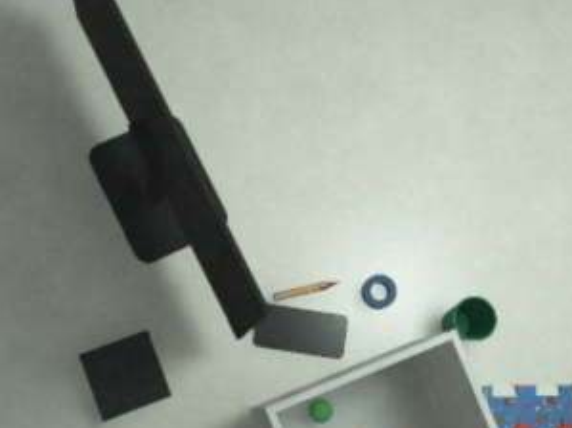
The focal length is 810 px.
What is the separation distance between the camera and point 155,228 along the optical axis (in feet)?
4.44

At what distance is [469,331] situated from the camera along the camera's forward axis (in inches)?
54.61

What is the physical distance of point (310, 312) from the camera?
1.36 metres

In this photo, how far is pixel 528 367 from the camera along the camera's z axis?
1.40 m

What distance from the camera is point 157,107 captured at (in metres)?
0.98

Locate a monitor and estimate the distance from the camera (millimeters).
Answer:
(154, 146), 1106 millimeters

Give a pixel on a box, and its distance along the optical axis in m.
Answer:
(125, 375), 1.270 m
